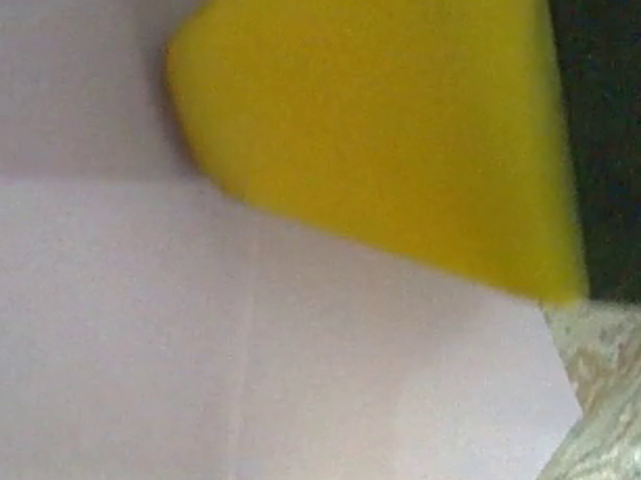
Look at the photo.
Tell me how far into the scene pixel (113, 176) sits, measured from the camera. About 7.8 cm
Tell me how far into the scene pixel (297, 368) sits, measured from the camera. About 9.4 cm
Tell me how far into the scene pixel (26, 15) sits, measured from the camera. About 7.2 cm
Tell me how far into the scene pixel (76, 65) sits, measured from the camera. About 7.6 cm
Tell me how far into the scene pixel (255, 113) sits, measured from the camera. About 7.2 cm
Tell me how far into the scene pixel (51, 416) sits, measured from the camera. About 7.4 cm
